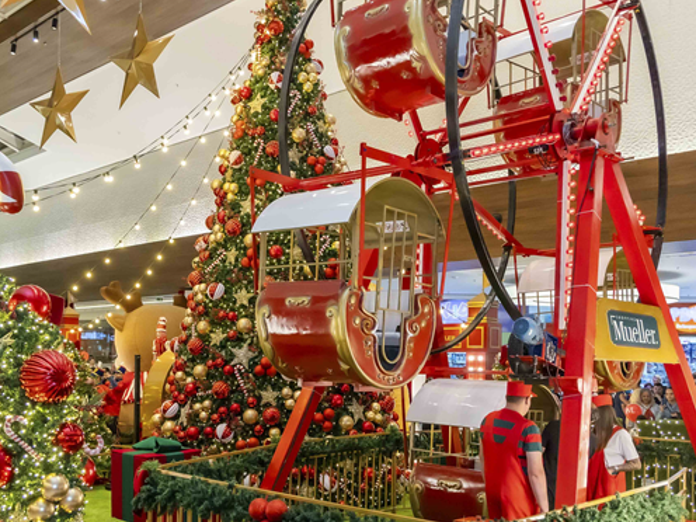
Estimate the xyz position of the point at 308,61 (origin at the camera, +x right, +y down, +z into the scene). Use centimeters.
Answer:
(-42, -202, 717)

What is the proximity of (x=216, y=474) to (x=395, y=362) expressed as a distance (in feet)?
5.73

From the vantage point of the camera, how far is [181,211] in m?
12.8

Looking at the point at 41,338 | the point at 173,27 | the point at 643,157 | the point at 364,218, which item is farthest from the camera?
the point at 173,27

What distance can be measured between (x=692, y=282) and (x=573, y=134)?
7.65 metres

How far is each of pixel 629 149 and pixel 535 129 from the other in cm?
349

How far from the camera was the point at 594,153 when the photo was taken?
16.2ft

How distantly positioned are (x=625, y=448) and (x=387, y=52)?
337 centimetres

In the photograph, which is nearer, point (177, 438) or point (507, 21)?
point (177, 438)

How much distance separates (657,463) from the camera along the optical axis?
693cm

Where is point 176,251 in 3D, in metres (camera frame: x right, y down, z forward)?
(-3.17, -0.17, 12.64)

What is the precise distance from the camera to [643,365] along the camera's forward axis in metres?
6.66

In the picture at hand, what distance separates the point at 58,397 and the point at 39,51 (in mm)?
9368

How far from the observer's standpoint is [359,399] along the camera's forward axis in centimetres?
704

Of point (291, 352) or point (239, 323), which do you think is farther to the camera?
point (239, 323)

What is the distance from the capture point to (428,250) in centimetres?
562

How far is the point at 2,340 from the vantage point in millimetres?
2629

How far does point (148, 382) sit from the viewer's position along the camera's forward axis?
9.09 meters

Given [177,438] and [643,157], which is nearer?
[177,438]

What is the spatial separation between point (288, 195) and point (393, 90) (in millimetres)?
894

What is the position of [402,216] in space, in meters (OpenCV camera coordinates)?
(0.37, -0.31, 4.97)

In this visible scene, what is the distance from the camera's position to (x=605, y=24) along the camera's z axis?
18.8ft

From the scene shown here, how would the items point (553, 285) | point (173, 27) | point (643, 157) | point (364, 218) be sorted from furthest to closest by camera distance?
point (173, 27) → point (643, 157) → point (553, 285) → point (364, 218)
